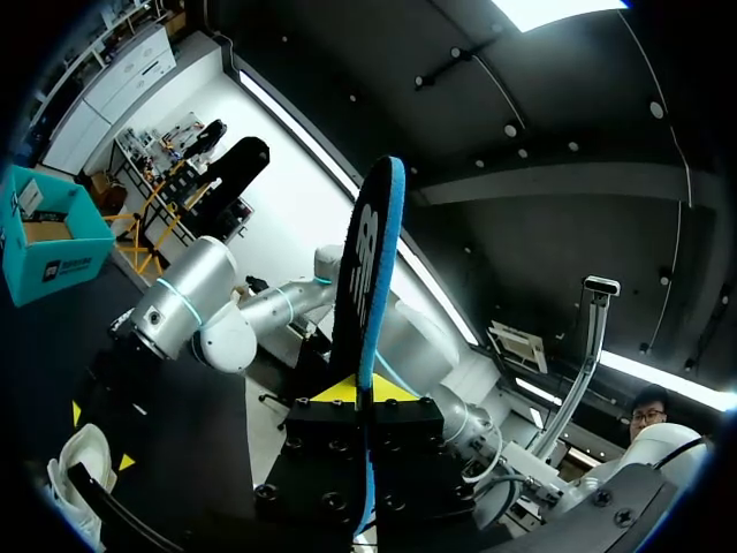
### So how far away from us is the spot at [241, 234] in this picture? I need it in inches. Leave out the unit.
106

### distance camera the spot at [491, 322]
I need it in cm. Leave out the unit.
361

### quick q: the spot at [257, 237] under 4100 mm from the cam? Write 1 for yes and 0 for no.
1

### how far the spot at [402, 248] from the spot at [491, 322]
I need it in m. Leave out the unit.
1.92

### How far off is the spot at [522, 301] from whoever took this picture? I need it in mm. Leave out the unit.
3258

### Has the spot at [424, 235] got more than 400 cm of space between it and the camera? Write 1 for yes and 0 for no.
0

